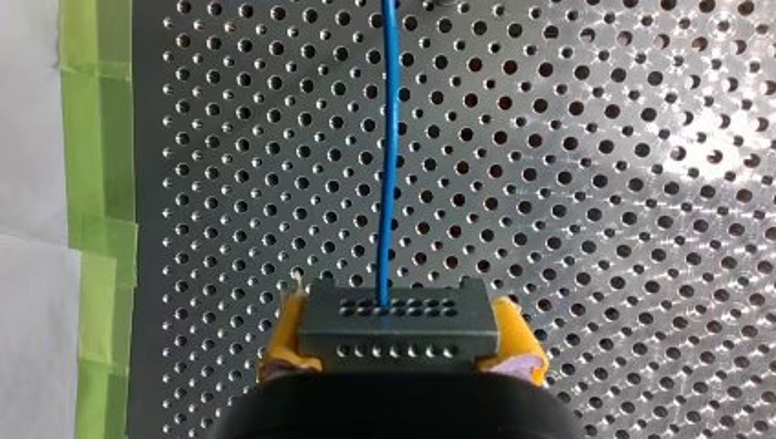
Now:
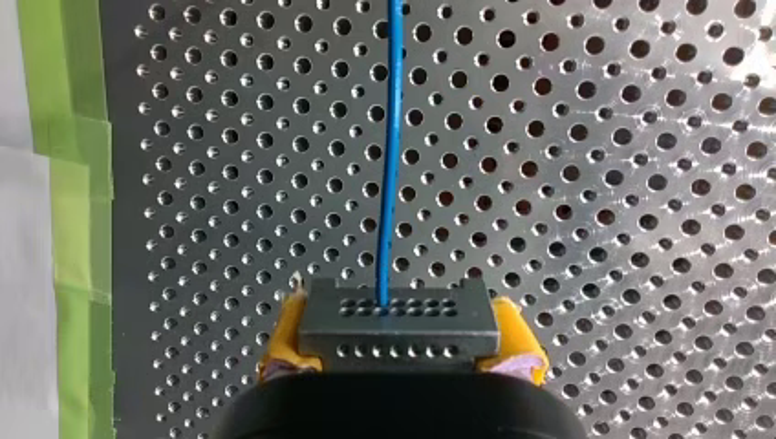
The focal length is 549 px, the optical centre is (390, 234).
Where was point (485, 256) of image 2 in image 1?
hidden
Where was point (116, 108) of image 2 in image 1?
[143, 212]
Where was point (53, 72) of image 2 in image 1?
[91, 182]
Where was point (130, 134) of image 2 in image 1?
[155, 233]
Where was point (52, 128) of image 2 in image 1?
[86, 227]
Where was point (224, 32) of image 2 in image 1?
[238, 155]
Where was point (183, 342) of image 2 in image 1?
[191, 410]
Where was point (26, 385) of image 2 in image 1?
out of view
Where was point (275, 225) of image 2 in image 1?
[275, 309]
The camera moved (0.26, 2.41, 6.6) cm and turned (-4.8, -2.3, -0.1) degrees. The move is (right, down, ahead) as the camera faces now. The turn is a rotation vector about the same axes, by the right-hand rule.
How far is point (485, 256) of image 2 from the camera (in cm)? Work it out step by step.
Same point in image 1: hidden, so can't triangulate
Depth ~ 29.4 cm
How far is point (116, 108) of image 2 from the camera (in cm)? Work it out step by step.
Same point in image 1: (143, 212)
Lens distortion: small
With the camera's turn undone = (143, 212) rotated by (4.8, 2.3, 0.1) degrees = (168, 166)
Shift in y = 166 - 108 = 58 px
Pixels from centre = 166 - 234 = -68 px
Depth = (focal length * move down - pixels from centre * move ahead) / shift = (549 * 2.41 - (-68) * 6.6) / 58 = (1323.09 - (-448.8)) / 58 = 1771.89 / 58 = 30.5 cm
